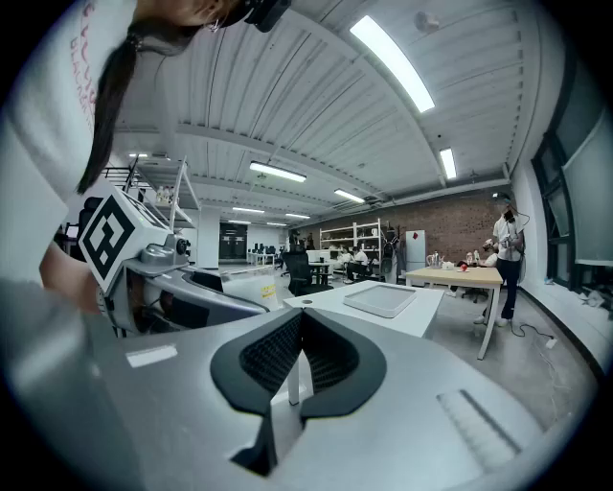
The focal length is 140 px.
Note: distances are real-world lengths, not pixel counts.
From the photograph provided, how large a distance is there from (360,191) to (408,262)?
239.1cm

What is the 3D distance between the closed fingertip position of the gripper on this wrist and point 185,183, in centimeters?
202.5

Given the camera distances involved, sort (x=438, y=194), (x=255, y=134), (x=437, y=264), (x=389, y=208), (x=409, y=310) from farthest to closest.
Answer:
1. (x=389, y=208)
2. (x=438, y=194)
3. (x=255, y=134)
4. (x=437, y=264)
5. (x=409, y=310)

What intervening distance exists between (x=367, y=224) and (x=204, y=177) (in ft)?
15.655

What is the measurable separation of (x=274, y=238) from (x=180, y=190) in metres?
3.571

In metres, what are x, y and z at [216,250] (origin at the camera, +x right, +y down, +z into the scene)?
(-3.151, 0.267, 4.563)

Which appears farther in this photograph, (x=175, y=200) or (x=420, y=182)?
(x=420, y=182)

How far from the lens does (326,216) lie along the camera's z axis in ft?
17.327

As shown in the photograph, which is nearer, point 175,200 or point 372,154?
point 175,200

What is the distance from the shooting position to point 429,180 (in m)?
2.818

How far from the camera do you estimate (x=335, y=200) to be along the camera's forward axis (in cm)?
486.8

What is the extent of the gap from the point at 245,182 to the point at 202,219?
2.301m

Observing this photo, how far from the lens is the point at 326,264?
264.6 cm

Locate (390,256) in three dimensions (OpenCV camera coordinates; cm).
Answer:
(206.7, 33.4, 331.2)

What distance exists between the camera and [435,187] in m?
3.026

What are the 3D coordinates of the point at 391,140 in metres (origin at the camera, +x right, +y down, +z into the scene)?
(1.346, -1.648, 1.843)

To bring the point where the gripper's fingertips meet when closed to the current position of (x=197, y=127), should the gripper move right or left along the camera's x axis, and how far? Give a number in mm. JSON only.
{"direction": "left", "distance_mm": 1576}

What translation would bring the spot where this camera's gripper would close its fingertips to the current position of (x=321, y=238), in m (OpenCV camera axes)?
(0.482, -0.217, 4.778)

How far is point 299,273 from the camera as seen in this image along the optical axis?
6.744 feet

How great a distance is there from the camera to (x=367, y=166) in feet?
8.866

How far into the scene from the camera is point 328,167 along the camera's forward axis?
2799 mm

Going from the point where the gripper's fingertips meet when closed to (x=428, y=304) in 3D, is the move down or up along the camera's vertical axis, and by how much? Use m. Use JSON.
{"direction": "down", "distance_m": 0.220}

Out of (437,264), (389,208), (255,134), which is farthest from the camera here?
(389,208)

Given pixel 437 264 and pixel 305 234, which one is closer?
pixel 437 264

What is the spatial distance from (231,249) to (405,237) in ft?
18.066

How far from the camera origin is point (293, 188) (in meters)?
3.916

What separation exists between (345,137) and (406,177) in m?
2.058
